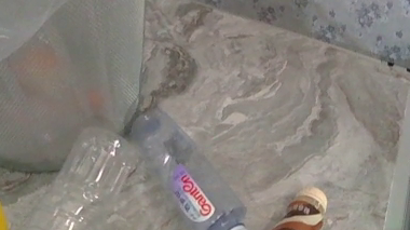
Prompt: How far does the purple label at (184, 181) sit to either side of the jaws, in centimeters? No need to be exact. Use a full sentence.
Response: The side-to-side move that centers the gripper on the purple label at (184, 181) is 3 centimeters to the left.

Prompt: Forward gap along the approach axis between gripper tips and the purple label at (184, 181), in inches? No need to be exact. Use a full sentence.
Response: Projected onto the approach axis, the distance from the fingertips to the purple label at (184, 181) comes to 10 inches.

